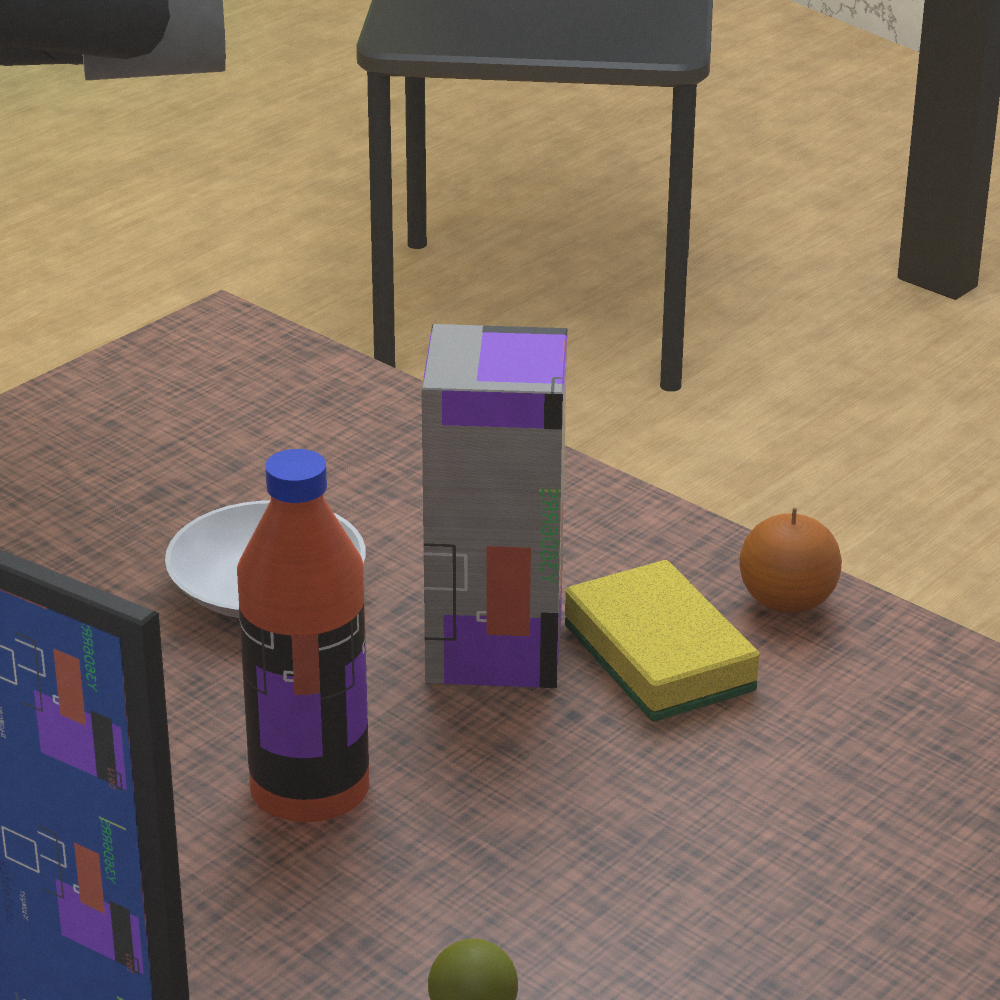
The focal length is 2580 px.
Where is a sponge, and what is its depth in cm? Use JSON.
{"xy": [661, 640], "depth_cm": 144.8}
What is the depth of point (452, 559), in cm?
141.1
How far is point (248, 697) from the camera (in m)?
1.331
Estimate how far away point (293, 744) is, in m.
1.327
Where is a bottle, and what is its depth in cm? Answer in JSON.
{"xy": [303, 650], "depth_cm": 129.5}
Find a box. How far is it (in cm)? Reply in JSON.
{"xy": [493, 504], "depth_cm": 139.0}
